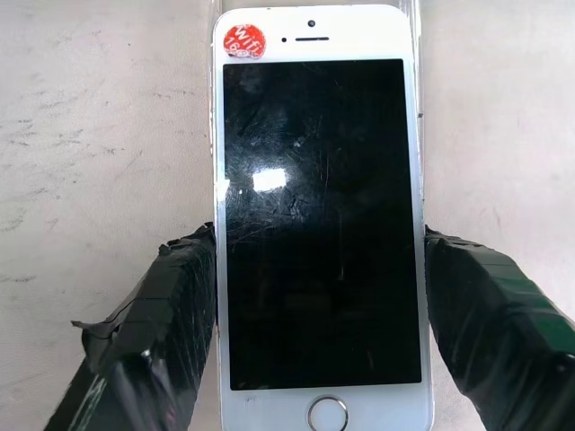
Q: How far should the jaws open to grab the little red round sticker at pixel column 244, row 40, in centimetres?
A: 1.1
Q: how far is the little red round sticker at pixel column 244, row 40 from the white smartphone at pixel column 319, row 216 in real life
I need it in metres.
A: 0.052
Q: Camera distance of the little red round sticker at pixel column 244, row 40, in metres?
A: 0.095
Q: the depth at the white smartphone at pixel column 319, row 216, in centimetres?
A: 9.2
